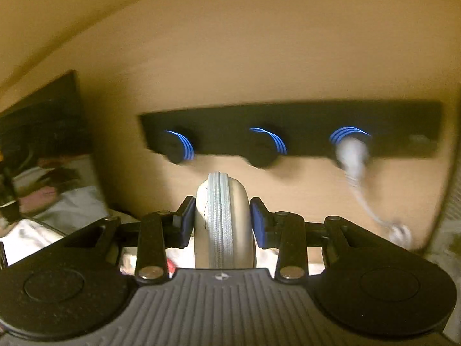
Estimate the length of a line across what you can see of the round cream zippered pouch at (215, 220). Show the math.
True size ≈ 2.9 cm
Edges: (195, 221), (251, 219)
Apparent size = √((251 - 195)² + (221 - 219)²) = 56 px
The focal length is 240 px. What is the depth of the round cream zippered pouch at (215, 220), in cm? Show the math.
Depth = focal length × true size / apparent size = 240 × 2.9 / 56 = 12.4 cm
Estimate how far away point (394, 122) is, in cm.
25.8
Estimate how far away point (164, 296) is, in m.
0.048
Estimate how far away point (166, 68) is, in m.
0.362
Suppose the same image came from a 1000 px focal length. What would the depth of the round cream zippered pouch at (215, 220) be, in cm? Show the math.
Depth = focal length × true size / apparent size = 1000 × 2.9 / 56 = 51.8 cm
